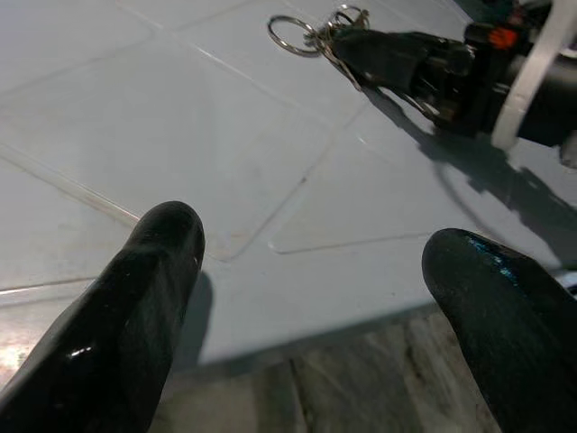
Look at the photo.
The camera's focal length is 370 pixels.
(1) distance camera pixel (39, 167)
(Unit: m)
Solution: Close to 0.123 metres.
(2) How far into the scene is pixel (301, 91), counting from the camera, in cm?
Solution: About 20.2 centimetres.
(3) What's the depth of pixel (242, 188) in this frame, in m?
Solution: I'd estimate 0.149 metres.
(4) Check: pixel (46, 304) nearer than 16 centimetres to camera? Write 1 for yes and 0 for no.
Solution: 1
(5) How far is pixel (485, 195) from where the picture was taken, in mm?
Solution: Maybe 210 millimetres.
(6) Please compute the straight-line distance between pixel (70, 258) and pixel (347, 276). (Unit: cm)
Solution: They're about 9.6 centimetres apart.
